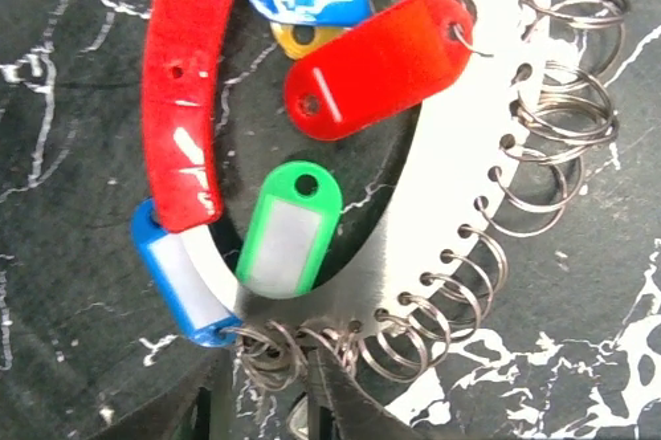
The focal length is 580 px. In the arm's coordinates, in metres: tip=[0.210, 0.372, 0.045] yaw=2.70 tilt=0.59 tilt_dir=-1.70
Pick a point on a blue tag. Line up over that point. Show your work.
Blue tag: at (199, 313)
Going straight down, the gripper lands at: (282, 331)
Offset right in the image ≈ -0.025 m
Offset up in the image ≈ 0.004 m
Image right, in the arm's axes = (cos(yaw), sin(yaw)) = (cos(2.70), sin(2.70)) = (-0.904, 0.427)
Image up, in the arm's axes = (-sin(yaw), cos(yaw)) = (-0.427, -0.904)
Move = offset right · image right + offset up · image up = -0.025 · (-0.904, 0.427) + 0.004 · (-0.427, -0.904) = (0.021, -0.014) m
Goal = tip + move = (0.210, 0.372) + (0.021, -0.014) = (0.231, 0.358) m
Length of the move = √(0.021² + (-0.014)²) = 0.025 m
Lined up to begin with (within 0.02 m)? 0.025 ≥ 0.02, so no
